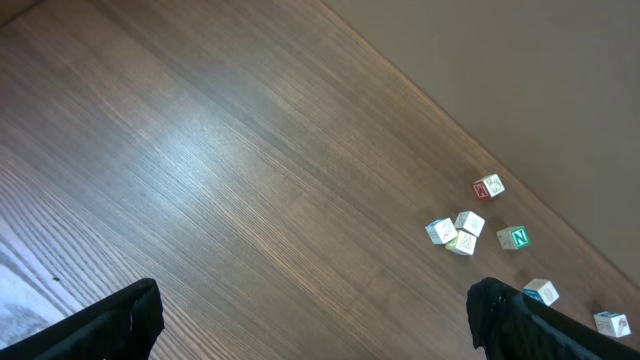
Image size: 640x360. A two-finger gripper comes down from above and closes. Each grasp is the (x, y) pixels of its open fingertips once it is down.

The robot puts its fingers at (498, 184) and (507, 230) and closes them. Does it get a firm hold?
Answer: No

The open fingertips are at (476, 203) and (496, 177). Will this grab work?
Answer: Yes

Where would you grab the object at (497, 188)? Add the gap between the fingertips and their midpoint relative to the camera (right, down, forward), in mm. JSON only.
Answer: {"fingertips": [[477, 170], [490, 207]], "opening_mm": 65, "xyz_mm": [275, 13, 548]}

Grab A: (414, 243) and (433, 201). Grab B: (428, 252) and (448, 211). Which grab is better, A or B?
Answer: B

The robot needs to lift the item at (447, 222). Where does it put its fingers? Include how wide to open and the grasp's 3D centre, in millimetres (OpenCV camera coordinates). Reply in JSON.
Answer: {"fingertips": [[437, 250], [462, 207]], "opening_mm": 86, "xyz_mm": [206, 76, 518]}

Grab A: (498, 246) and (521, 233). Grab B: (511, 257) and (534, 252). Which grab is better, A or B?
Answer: A

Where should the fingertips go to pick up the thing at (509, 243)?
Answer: [[500, 218], [522, 253]]

